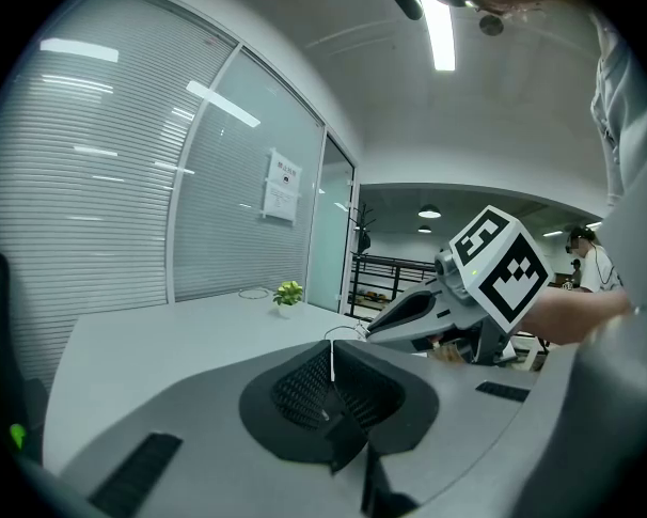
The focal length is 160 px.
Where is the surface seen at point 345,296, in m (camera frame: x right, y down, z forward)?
(0.326, 0.560, 2.353)

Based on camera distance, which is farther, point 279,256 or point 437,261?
point 279,256

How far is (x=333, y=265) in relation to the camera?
83.32 inches

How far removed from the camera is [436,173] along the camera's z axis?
1756 millimetres

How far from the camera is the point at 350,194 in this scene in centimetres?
225.2

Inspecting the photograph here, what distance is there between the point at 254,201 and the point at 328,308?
169.4cm

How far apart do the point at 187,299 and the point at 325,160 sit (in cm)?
175.4

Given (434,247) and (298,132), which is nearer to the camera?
(298,132)

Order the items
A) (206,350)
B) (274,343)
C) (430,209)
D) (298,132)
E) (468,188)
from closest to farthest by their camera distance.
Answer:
1. (206,350)
2. (274,343)
3. (298,132)
4. (468,188)
5. (430,209)

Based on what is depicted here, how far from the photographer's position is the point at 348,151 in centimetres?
188.7

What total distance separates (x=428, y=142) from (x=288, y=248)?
246.7cm

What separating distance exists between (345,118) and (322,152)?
0.893m

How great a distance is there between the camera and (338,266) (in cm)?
223.6

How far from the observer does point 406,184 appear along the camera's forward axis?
6.599ft

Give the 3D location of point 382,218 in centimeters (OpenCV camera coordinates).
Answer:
(176.9, -122.6, 458.6)

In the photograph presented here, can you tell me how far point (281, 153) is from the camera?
1.044 m

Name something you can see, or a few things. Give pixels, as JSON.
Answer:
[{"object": "glasses", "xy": [344, 333]}]

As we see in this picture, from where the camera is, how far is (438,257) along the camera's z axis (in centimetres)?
15.0
